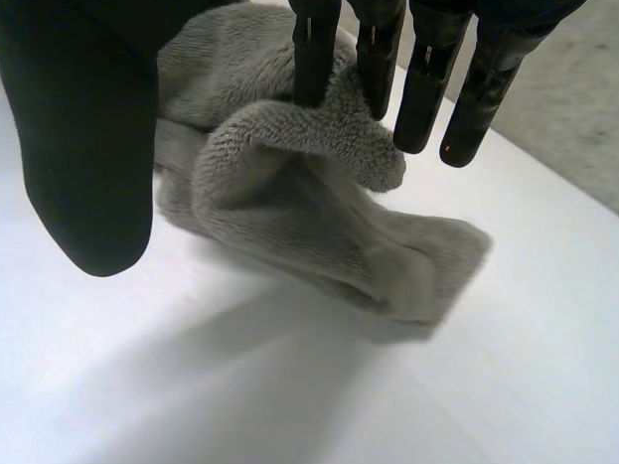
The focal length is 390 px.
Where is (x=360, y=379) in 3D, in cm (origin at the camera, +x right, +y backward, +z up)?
(4.1, -31.9, -12.0)

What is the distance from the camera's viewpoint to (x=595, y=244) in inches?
20.03

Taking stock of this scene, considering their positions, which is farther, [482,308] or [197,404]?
[482,308]

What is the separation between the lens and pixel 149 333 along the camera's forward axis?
30.6cm

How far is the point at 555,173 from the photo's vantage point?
61.1 centimetres

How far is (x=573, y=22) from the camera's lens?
0.551 meters

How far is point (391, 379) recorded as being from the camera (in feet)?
1.064

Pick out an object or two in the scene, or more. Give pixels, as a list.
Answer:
- towel [318, 193]

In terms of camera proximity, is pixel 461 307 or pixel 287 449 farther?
pixel 461 307

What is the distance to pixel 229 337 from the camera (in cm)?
31.8

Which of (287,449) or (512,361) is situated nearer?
(287,449)

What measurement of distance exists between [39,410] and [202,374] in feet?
0.352

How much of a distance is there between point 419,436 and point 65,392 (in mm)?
260

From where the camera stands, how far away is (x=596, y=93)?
21.89 inches

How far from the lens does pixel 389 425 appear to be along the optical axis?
0.300 metres

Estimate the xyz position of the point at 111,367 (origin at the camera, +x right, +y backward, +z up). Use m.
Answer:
(-0.145, -0.285, -0.100)

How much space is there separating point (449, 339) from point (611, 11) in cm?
50.7

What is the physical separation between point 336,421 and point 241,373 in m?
0.080
